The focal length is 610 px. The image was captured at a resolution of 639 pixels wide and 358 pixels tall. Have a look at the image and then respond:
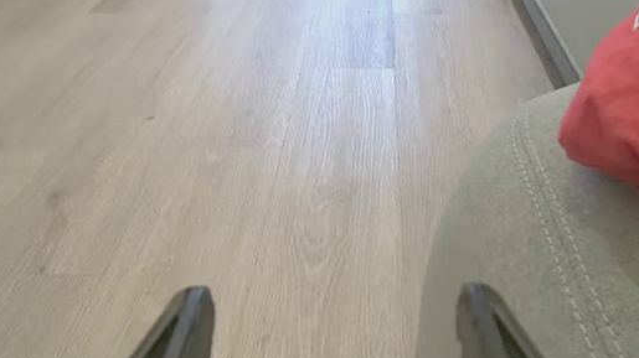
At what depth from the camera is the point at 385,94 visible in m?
1.118

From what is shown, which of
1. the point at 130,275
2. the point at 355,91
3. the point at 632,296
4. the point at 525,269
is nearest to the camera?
the point at 632,296

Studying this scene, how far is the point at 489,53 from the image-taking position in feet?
4.048

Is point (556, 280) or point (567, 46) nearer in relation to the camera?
point (556, 280)

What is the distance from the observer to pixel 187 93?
3.773ft

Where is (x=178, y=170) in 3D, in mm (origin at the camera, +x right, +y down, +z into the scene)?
(-214, -12, 942)

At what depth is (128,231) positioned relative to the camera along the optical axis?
0.822 meters

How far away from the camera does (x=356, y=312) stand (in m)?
0.684

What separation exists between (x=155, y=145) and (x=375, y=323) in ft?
1.678

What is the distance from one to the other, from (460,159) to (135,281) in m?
0.498

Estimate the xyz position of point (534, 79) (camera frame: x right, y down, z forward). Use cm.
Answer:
(39.3, -18.0, 112.9)

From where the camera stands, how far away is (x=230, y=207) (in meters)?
0.855

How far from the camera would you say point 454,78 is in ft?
3.794

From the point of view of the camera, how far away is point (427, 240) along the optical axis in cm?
77.8

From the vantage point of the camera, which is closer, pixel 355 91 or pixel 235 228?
pixel 235 228

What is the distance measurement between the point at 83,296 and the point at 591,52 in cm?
73.3

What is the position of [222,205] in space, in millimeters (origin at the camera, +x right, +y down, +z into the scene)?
(-134, 38, 861)

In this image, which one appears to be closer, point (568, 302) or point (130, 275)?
point (568, 302)

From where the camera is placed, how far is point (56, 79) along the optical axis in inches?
47.87

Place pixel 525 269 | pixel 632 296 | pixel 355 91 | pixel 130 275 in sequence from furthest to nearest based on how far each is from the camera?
pixel 355 91, pixel 130 275, pixel 525 269, pixel 632 296

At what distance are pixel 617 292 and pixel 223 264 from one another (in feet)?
1.923

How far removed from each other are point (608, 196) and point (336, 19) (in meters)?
1.212

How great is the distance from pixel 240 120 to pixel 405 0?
66.1 centimetres
